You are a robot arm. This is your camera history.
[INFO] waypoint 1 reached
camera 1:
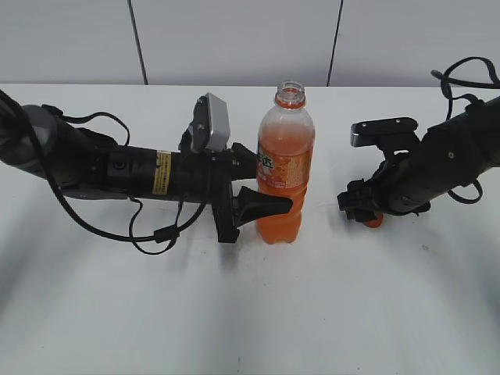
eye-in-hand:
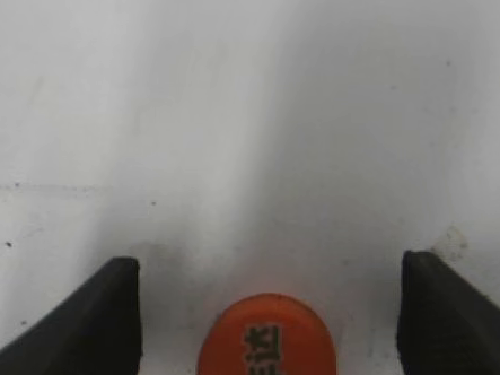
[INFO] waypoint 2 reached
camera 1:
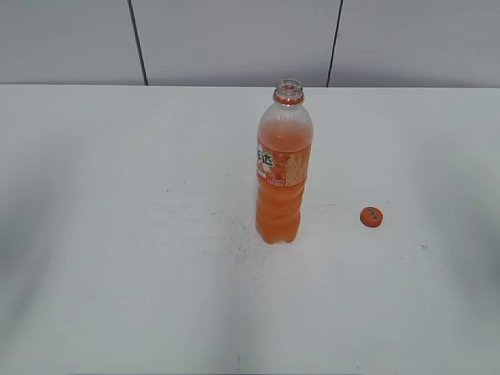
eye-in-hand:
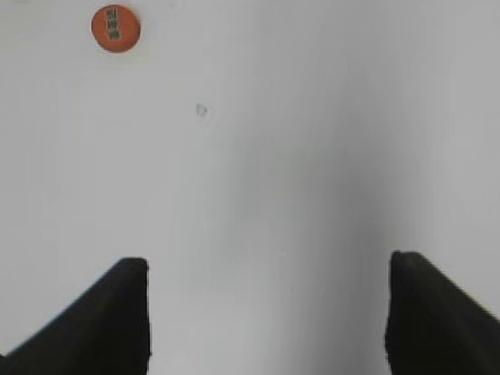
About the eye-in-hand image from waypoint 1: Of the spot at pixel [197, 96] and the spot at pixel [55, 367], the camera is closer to the spot at pixel [55, 367].
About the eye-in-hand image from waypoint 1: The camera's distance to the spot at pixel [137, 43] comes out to 4.8 in.
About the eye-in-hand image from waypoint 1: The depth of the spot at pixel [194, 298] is 4.8 in.
